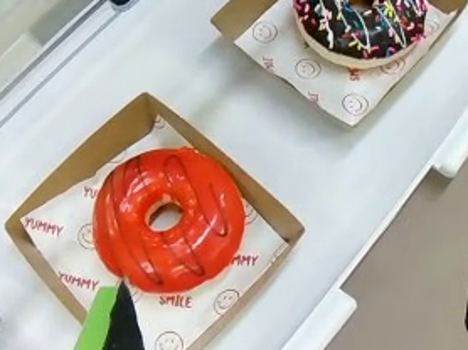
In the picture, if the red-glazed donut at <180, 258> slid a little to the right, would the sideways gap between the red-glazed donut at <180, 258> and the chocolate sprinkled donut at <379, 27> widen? No.
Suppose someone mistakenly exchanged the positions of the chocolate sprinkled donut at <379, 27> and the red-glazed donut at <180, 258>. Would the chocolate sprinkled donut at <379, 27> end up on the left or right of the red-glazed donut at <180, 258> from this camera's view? Left.
